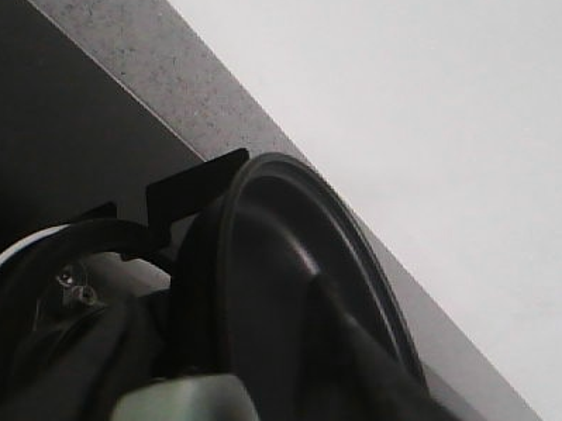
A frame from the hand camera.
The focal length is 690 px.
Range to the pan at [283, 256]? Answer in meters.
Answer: approximately 0.255 m
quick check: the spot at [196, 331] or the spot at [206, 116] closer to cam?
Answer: the spot at [196, 331]
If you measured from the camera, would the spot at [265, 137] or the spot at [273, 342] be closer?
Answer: the spot at [273, 342]
